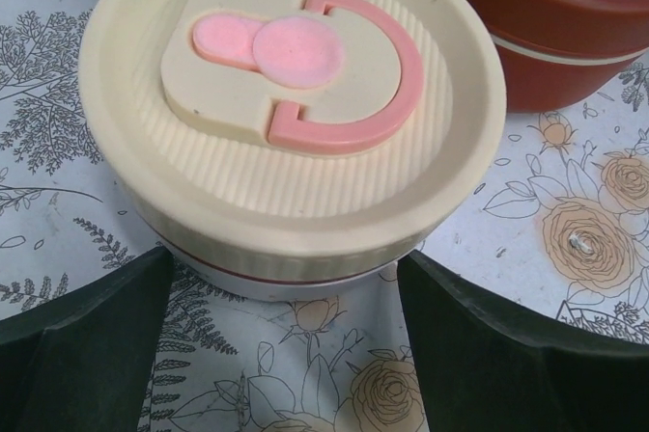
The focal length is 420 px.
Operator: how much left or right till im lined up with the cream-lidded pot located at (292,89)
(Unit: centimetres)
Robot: right by 0.2
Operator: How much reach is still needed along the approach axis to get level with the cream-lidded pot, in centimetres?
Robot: 0.9
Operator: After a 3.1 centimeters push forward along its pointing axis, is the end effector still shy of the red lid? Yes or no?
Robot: Yes.
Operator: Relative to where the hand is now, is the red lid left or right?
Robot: right
